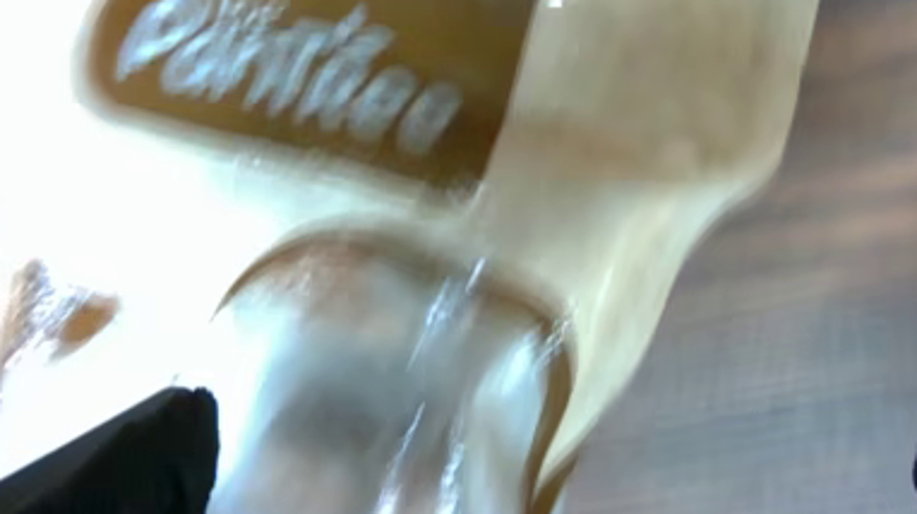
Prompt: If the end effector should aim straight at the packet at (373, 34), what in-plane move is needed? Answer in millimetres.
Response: Left by 37mm, then up by 30mm

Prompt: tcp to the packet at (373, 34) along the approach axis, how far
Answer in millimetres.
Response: About 68mm

